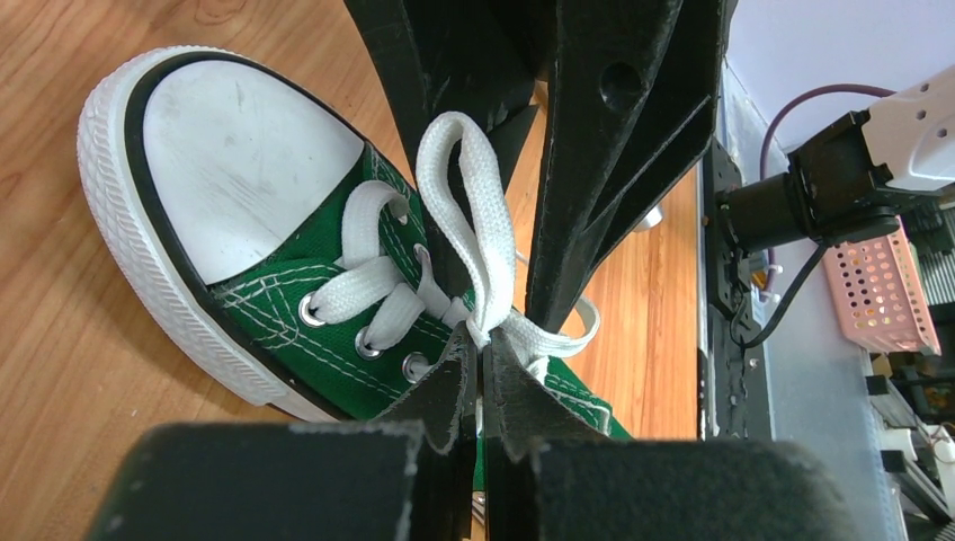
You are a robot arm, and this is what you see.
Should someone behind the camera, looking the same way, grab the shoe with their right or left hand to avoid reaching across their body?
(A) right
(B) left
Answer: (B) left
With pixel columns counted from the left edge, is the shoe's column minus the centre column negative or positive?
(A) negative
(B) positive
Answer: (A) negative
